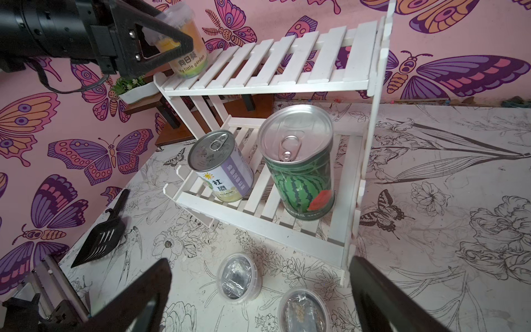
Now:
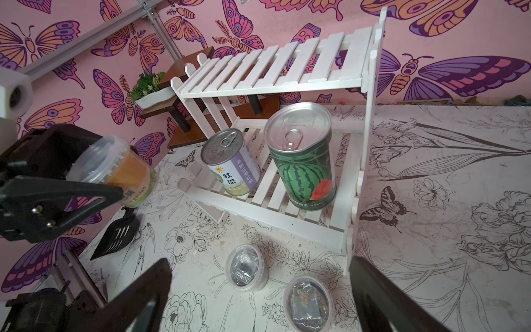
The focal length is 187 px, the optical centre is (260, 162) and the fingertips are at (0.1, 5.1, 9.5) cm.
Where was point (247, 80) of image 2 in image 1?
[239, 78]
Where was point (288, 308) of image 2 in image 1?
[283, 322]
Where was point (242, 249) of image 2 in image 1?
[234, 258]
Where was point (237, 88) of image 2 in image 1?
[227, 86]
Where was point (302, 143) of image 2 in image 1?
[301, 152]
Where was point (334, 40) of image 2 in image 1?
[335, 35]
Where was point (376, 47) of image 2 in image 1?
[386, 45]
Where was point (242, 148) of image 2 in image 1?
[233, 152]
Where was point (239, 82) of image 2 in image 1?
[229, 80]
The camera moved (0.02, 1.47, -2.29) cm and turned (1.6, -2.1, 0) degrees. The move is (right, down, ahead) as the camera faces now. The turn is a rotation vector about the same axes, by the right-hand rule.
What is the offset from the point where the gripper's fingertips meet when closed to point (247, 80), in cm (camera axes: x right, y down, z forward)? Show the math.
Same point in image 1: (239, 78)
Lens distortion: small
Without the rotation = (239, 78) rotated by (-1.6, 2.1, 0) degrees = (246, 84)
Disparity in y = 84 - 80 = 4 px, too small to triangulate
Depth by eye: about 25.0 cm
Right of the camera: about -1.7 cm
Down from the camera: about -10.2 cm
From the fingertips = (right, down, depth) - fingertips = (-1.7, -10.2, 25.0) - (0.1, 5.1, 9.5) = (-1.8, -15.3, 15.5) cm
Between the fingers? no
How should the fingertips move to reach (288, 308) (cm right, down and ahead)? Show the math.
Same point in image 1: (283, 322)
Lens distortion: small
Without the rotation = (283, 322) rotated by (-1.6, 2.1, 0) degrees = (291, 332)
Disparity in y = 332 - 308 = 24 px
Pixels from centre = 332 - 162 = 170 px
Depth = (focal length * move down - pixels from centre * move ahead) / disparity = (187 * 1.47 - 170 * (-2.29)) / 24 = (274.89 - (-389.3)) / 24 = 664.19 / 24 = 27.7 cm
Right of the camera: about 4.2 cm
Down from the camera: about 20.1 cm
From the fingertips = (right, down, depth) - fingertips = (4.2, 20.1, 27.7) - (0.1, 5.1, 9.5) = (4.1, 15.0, 18.2) cm
Between the fingers? no
